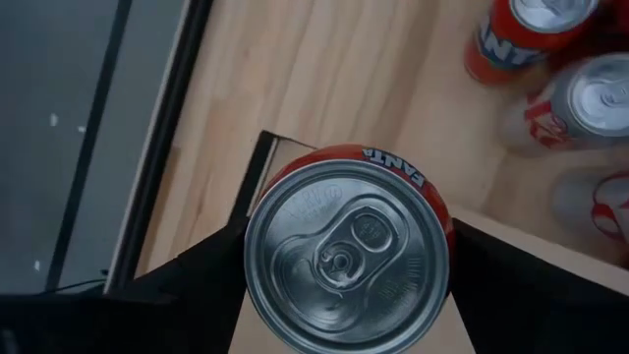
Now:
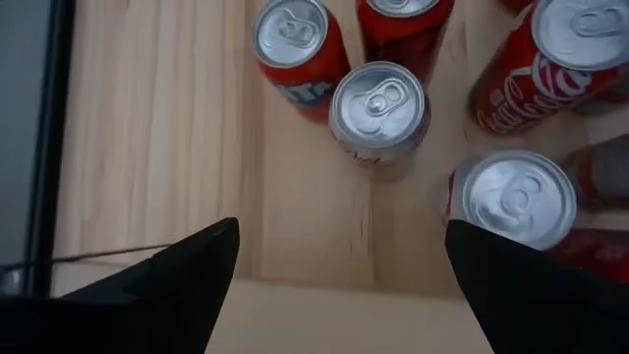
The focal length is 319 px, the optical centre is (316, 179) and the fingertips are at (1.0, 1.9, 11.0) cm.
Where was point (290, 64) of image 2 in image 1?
[534, 28]
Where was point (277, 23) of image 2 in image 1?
out of view
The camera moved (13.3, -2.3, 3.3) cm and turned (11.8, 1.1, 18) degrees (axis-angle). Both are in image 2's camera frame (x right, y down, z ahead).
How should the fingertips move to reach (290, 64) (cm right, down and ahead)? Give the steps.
Same point in image 1: (534, 28)
Lens distortion: small
Without the rotation = (534, 28) rotated by (-11.8, -1.1, -18) degrees = (465, 51)
Parallax in x = 465 - 290 = 175 px
Pixels from centre = 465 - 316 = 149 px
Depth = (focal length * move right - pixels from centre * move ahead) / parallax = (319 * 13.3 - 149 * 3.3) / 175 = (4242.7 - 491.7) / 175 = 3751 / 175 = 21.4 cm
Right of the camera = (x - centre x) * depth / focal length = (290 - 316) * 21.4 / 319 = -1.7 cm
Down from the camera = (y - centre y) * depth / focal length = (64 - 179) * 21.4 / 319 = -7.7 cm
Offset = (right, down, depth) - fingertips = (-1.7, -7.7, 21.4) - (1.0, 1.9, 11.0) = (-2.7, -9.6, 10.4) cm
Would the fingertips close on that exact spot? no
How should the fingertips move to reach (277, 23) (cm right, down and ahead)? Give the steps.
Same point in image 1: out of view, so can't triangulate
Depth: about 21.5 cm
Right of the camera = (x - centre x) * depth / focal length = (277 - 316) * 21.5 / 319 = -2.6 cm
Down from the camera = (y - centre y) * depth / focal length = (23 - 179) * 21.5 / 319 = -10.5 cm
Offset = (right, down, depth) - fingertips = (-2.6, -10.5, 21.5) - (1.0, 1.9, 11.0) = (-3.6, -12.4, 10.5) cm
Would the fingertips close on that exact spot? no
